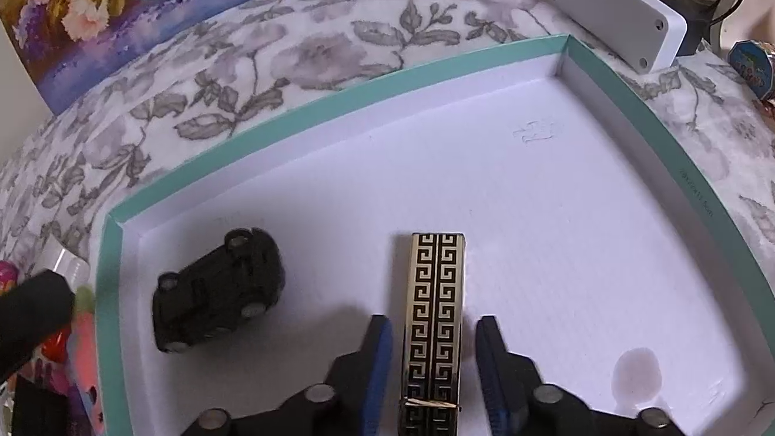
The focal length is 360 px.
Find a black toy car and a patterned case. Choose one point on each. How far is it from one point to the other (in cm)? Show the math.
Black toy car: pixel (217, 287), depth: about 12.5 cm
Patterned case: pixel (433, 334), depth: about 12.0 cm
Offset across the image: about 8.6 cm
Depth offset = 12.5 - 12.0 = 0.5 cm
Total distance = sqrt(offset across the image^2 + depth offset^2) = sqrt(8.6^2 + 0.5^2) = 8.6 cm
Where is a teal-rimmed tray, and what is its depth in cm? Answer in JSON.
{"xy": [328, 99], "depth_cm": 16.1}
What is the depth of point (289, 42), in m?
0.240
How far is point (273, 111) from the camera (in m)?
0.204
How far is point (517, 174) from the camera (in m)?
0.166
